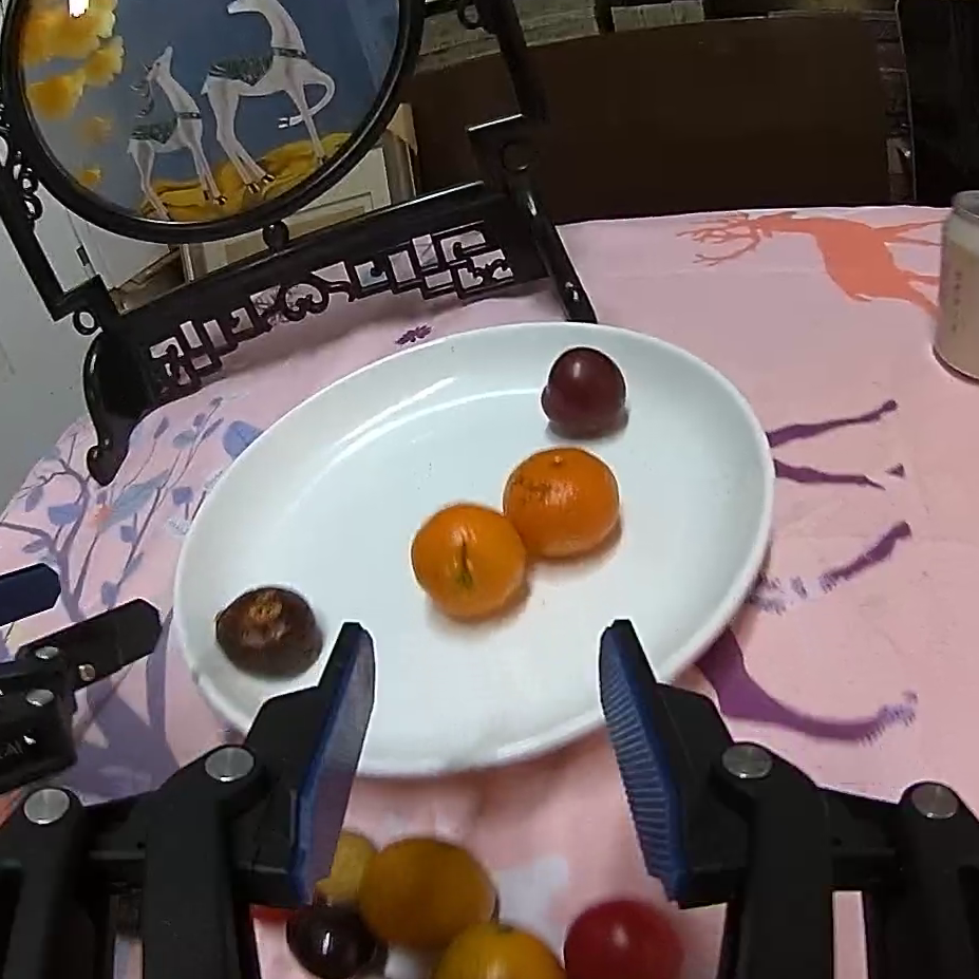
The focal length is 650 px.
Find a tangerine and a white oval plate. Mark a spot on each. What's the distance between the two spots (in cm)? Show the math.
Tangerine: pixel (562, 493), depth ≈ 23.9 cm
White oval plate: pixel (321, 507), depth ≈ 32.4 cm
Gap across the image ≈ 11.3 cm
Depth gap = 32.4 − 23.9 = 8.5 cm
Total distance = √(gap across the image² + depth gap²) = √(11.3² + 8.5²) = 14.1 cm
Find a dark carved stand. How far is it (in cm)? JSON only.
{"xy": [479, 236], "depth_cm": 44.5}
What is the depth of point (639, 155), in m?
0.981
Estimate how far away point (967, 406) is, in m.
0.260
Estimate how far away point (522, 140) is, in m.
0.401
